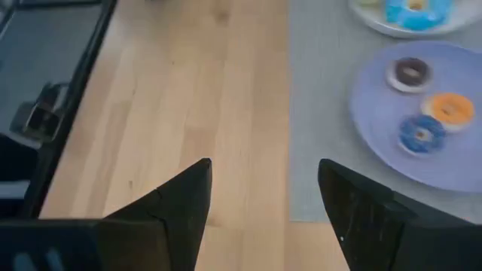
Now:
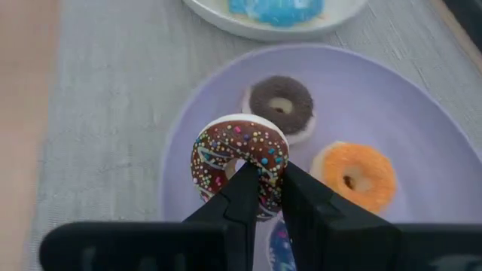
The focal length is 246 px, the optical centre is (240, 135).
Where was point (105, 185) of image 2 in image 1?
[318, 100]
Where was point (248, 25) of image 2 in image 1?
[398, 29]
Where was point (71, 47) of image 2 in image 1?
[296, 38]
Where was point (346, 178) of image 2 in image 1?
[444, 110]
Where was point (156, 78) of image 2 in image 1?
[339, 55]
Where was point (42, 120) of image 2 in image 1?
[288, 71]
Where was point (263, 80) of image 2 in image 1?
[402, 59]
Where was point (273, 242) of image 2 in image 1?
[401, 127]
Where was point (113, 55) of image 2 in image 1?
[317, 42]
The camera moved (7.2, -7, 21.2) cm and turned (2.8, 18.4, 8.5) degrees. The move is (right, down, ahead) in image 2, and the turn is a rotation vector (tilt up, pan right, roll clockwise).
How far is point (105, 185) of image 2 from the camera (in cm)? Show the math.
Same point in image 1: (318, 100)
Lens distortion: small
With the camera's turn undone = (318, 100) rotated by (-2.8, -18.4, -8.5) degrees = (232, 109)
Shift in x = 232 - 105 = 127 px
Pixels from centre = 232 - 240 = -8 px
Depth = (focal length · move right - pixels from centre · move ahead) / shift = (246 · 7.2 - (-8) · 21.2) / 127 = (1771.2 - (-169.6)) / 127 = 1940.8 / 127 = 15.3 cm
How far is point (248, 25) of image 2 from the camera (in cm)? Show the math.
Same point in image 1: (398, 29)
Lens distortion: small
With the camera's turn undone = (398, 29) rotated by (-2.8, -18.4, -8.5) degrees = (288, 41)
Shift in x = 288 - 248 = 40 px
Pixels from centre = 288 - 240 = 48 px
Depth = (focal length · move right - pixels from centre · move ahead) / shift = (246 · 7.2 - 48 · 21.2) / 40 = (1771.2 - 1017.6) / 40 = 753.6 / 40 = 18.8 cm
